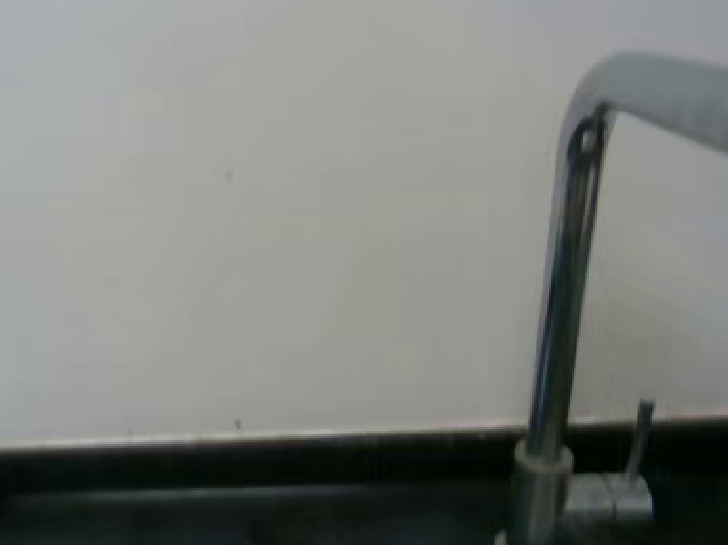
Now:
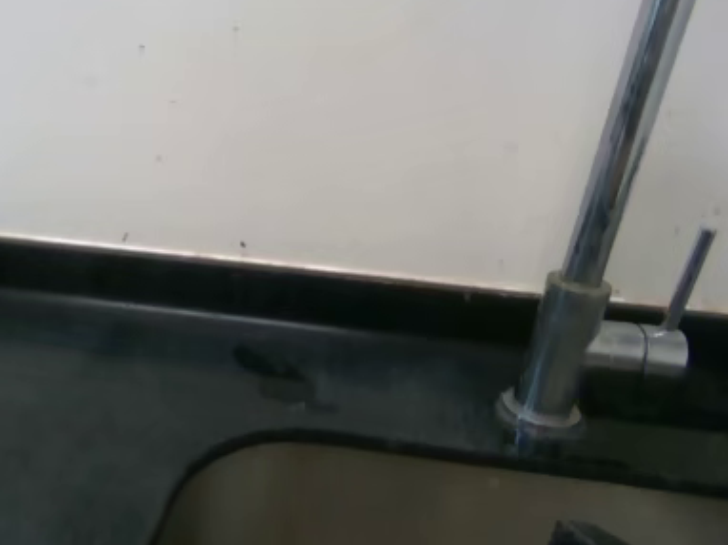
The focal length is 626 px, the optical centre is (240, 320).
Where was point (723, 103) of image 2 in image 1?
[644, 250]
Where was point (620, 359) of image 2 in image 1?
[593, 513]
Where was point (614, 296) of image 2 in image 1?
[584, 420]
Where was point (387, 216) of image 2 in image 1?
[363, 382]
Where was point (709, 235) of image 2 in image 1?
[648, 407]
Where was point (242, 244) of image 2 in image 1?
[238, 423]
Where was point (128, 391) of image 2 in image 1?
out of view
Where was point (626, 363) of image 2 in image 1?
[598, 515]
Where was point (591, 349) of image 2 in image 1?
[567, 509]
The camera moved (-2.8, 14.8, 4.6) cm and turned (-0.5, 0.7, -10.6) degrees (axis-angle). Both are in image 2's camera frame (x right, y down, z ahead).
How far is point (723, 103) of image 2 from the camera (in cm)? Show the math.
Same point in image 1: (644, 250)
Lens distortion: small
Corrected for the turn = (644, 250) rotated by (0.5, -0.7, 10.6) degrees = (640, 319)
Shift in y = 319 - 103 = 216 px
Pixels from centre = 319 - 320 = -1 px
Depth = (focal length * move down - pixels from centre * move ahead) / shift = (626 * 14.8 - (-1) * 4.6) / 216 = (9264.8 - (-4.6)) / 216 = 9269.4 / 216 = 42.9 cm
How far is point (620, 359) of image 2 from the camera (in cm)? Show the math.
Same point in image 1: (593, 513)
Lens distortion: small
Corrected for the turn = (593, 513) rotated by (0.5, -0.7, 10.6) degrees = (541, 566)
Shift in y = 566 - 359 = 207 px
Pixels from centre = 566 - 320 = 246 px
Depth = (focal length * move down - pixels from centre * move ahead) / shift = (626 * 14.8 - 246 * 4.6) / 207 = (9264.8 - 1131.6) / 207 = 8133.2 / 207 = 39.3 cm
